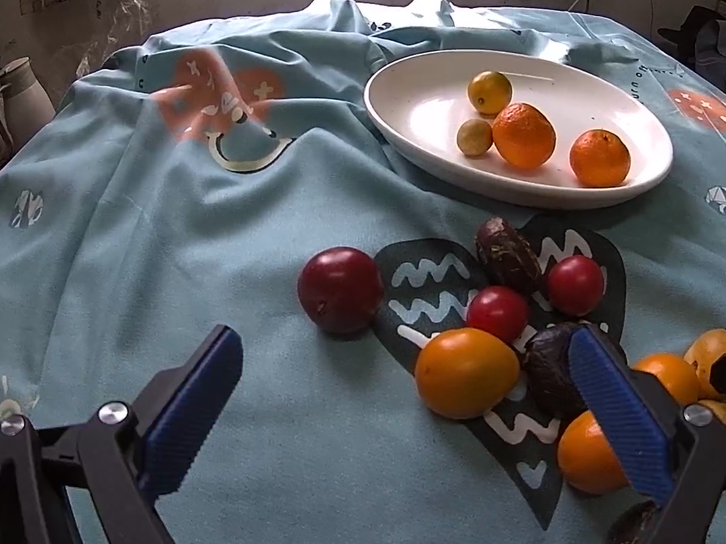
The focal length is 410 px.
If you guide a person sharing the camera's view toward the orange located at (525, 137) by clock directions, with 12 straight ahead, is it closer to 9 o'clock or 3 o'clock? -> 3 o'clock
To centre the orange located at (525, 137) in the photo, should the orange located at (525, 137) be slid right or left, as seen from the camera? -> left
Discarding the one that sits higher in the picture, which of the orange located at (525, 137) or the dark round fruit located at (338, 286) is kept? -> the dark round fruit
